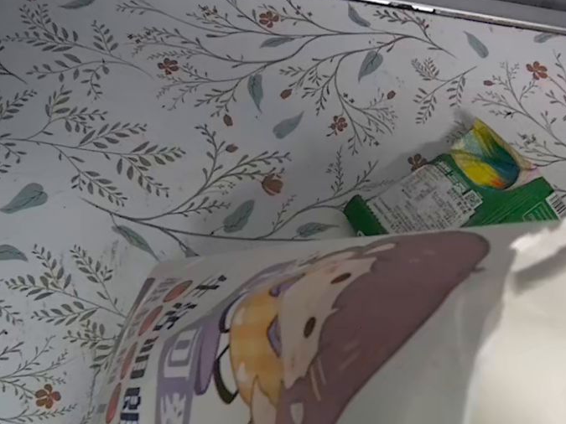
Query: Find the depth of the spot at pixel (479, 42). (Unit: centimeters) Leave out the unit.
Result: 49.3
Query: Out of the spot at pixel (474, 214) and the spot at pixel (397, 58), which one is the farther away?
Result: spot at pixel (397, 58)
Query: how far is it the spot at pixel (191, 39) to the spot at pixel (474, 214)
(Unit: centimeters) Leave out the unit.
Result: 26.6
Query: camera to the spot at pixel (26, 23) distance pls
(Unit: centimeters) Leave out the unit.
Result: 49.4
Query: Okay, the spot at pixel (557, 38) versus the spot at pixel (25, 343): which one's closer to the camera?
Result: spot at pixel (25, 343)
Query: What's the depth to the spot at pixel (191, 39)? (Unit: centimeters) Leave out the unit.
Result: 49.0
